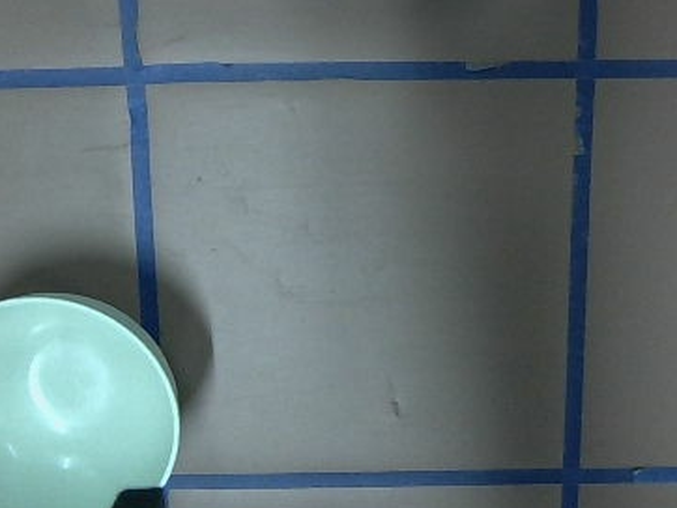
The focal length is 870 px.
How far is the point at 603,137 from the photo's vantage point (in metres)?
0.466

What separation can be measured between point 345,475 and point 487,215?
17.5cm

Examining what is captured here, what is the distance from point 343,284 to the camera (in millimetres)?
490

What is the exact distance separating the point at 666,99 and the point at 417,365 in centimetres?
20.2

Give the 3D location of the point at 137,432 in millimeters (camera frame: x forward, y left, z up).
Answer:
(493, 111, -99)

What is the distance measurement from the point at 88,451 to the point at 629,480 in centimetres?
31.4

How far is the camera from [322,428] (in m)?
0.513

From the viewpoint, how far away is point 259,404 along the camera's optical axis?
1.672 ft

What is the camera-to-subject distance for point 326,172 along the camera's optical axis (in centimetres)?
47.3

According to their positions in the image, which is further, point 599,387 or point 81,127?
point 599,387

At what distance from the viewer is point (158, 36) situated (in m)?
0.454

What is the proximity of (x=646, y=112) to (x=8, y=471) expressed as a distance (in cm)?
39.9

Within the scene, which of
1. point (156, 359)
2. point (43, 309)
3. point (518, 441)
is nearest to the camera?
point (156, 359)

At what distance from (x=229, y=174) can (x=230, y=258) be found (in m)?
0.048

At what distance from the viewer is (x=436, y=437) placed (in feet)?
1.687

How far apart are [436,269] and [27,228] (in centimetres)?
22.8

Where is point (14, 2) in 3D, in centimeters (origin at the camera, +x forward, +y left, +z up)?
(45.1, 17.0, 13.2)

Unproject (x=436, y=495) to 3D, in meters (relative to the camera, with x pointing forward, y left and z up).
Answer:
(0.523, -0.058, -0.143)

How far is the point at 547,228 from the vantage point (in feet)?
1.574

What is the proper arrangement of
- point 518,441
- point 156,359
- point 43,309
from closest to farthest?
point 156,359 → point 43,309 → point 518,441

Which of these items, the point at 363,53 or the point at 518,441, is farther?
the point at 518,441

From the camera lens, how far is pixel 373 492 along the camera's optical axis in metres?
0.523
